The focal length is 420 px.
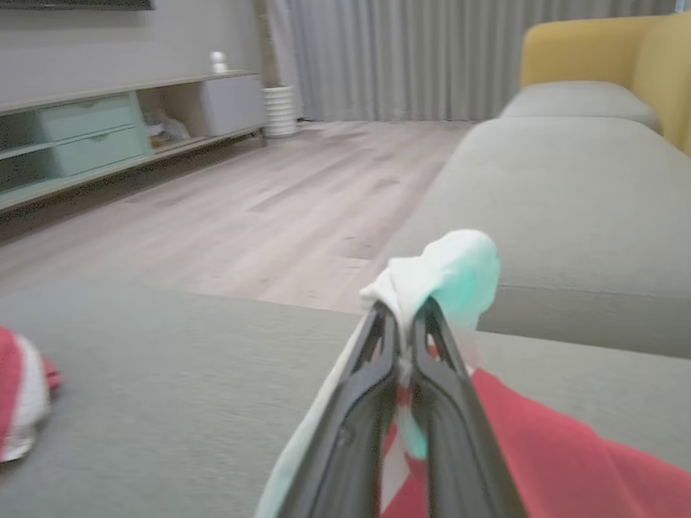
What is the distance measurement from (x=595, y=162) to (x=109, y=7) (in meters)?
2.509

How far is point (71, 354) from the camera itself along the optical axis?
1.222 feet

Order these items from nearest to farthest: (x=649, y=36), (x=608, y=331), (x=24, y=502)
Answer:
(x=24, y=502) < (x=608, y=331) < (x=649, y=36)

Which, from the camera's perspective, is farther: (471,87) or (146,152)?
(471,87)

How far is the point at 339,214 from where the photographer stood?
169.6cm

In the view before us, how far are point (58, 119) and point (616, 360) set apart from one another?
224.2cm

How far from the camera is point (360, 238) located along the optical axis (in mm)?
1466

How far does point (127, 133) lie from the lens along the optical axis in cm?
218.1

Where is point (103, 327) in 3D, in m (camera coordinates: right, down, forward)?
(-0.223, 0.064, 0.414)

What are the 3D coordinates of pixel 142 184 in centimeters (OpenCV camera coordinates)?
(-109.3, -40.1, 243.6)

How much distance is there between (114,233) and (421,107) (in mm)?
2600

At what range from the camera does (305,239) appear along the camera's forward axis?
59.48 inches

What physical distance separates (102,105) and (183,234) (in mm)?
856

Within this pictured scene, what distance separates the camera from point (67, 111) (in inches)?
76.07

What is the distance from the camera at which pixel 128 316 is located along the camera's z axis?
435 millimetres

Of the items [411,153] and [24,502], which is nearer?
[24,502]

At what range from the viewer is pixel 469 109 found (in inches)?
131.89
